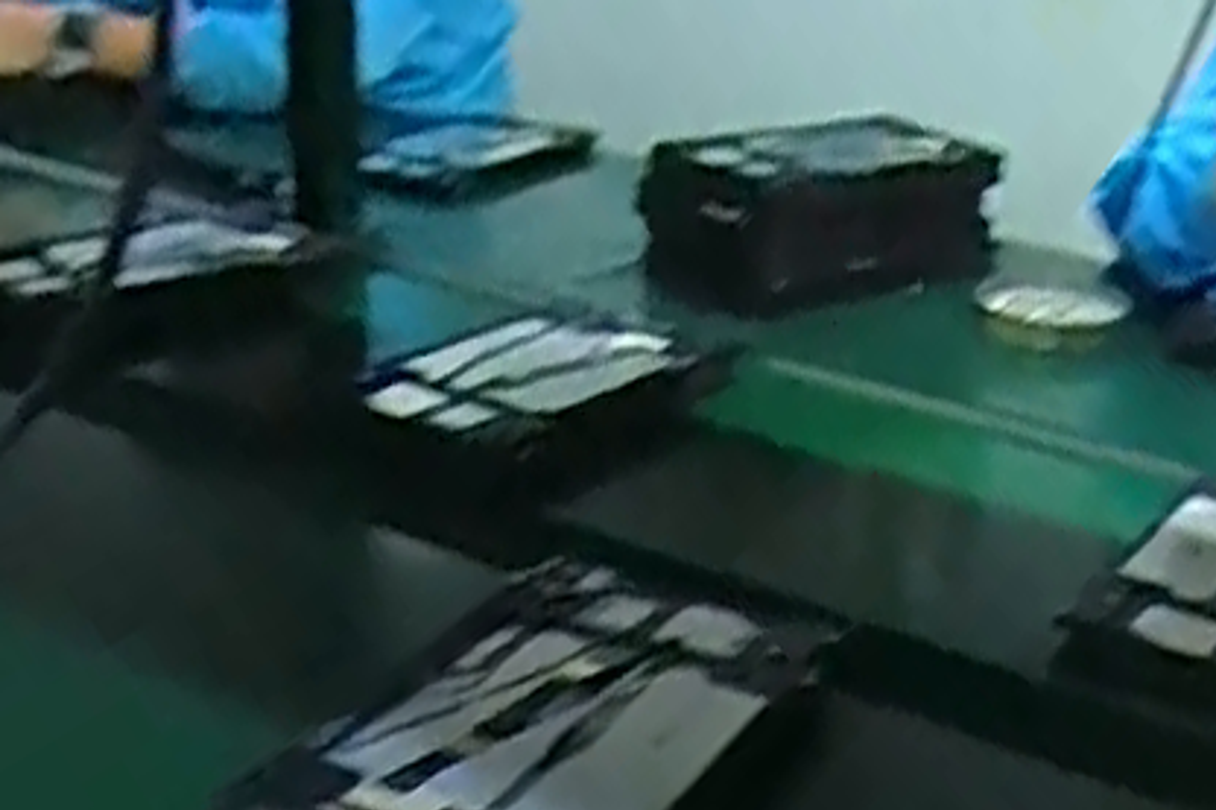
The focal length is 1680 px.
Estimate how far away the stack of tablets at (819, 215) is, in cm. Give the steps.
Endpoints: (635, 207), (1002, 160)
Real size ≈ 28.8 cm
Size in the image = √((1002 - 635)² + (207 - 160)²) = 370 px
Depth = focal length · real size / size in the image = 1680 · 28.8 / 370 = 130.8 cm
